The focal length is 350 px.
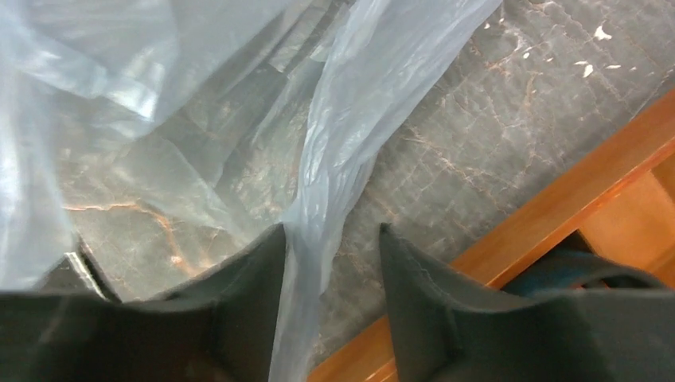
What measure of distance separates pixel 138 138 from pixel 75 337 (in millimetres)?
208

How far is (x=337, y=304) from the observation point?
0.710ft

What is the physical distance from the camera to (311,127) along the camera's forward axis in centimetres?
21.0

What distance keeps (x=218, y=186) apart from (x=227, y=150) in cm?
2.3

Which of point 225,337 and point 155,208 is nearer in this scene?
point 225,337

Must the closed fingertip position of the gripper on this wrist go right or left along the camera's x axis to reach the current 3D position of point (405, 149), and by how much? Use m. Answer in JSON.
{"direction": "right", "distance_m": 0.045}

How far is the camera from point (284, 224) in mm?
211

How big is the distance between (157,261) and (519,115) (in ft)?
0.805

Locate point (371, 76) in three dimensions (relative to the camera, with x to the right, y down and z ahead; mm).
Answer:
(21, -69, 207)

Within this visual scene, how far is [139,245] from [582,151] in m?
0.287

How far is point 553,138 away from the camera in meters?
0.220

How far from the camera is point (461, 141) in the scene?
0.218 meters

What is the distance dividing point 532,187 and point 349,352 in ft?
0.510

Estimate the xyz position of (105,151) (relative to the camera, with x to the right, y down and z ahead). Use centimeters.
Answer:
(-14.0, -2.5, 20.8)

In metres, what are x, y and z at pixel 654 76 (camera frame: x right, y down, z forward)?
(0.208, -0.076, 0.222)

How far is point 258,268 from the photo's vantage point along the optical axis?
0.093 m

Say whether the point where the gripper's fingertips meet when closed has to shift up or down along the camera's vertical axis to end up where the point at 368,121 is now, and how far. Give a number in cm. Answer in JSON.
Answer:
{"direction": "up", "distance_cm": 5.9}

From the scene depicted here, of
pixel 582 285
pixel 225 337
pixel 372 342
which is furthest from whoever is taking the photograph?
pixel 372 342

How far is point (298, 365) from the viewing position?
21.1cm

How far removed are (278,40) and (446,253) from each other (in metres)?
0.169

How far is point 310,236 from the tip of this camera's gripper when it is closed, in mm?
55

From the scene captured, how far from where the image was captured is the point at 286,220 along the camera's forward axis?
21.1cm

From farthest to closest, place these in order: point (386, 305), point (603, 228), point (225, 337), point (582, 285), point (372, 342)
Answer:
point (603, 228), point (372, 342), point (582, 285), point (386, 305), point (225, 337)

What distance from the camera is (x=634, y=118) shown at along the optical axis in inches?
8.71

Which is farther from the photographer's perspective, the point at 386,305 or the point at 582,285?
the point at 582,285

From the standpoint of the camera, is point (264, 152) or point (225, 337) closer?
point (225, 337)

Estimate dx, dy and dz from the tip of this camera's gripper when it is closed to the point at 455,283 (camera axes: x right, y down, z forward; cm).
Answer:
(3.4, 0.8, -5.7)
